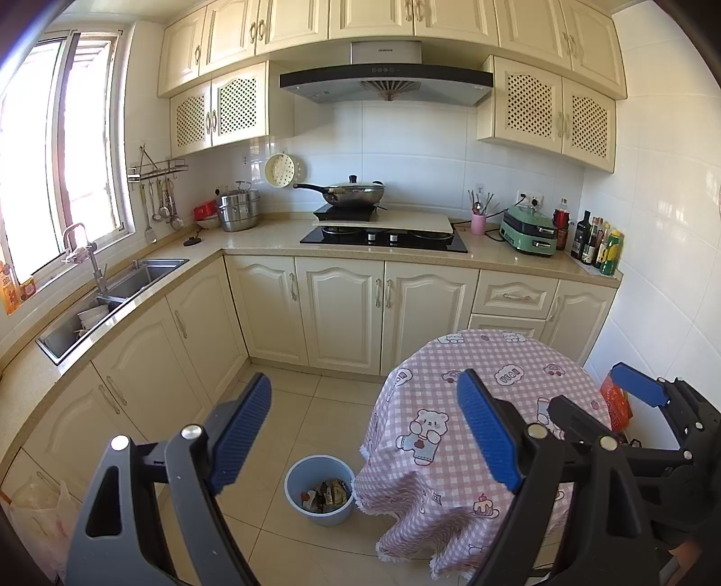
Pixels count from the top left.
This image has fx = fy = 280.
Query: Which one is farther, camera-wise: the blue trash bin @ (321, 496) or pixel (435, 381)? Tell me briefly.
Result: Looks like the blue trash bin @ (321, 496).
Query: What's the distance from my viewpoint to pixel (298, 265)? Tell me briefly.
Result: About 122.6 centimeters.
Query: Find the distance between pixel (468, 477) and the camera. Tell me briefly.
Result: Roughly 39.5 centimeters.
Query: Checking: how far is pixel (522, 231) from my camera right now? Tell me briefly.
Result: Estimated at 111.7 centimeters.
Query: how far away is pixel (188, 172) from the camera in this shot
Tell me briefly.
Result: Close to 144.4 centimeters.
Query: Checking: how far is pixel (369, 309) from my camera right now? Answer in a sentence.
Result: It's 127.9 centimeters away.
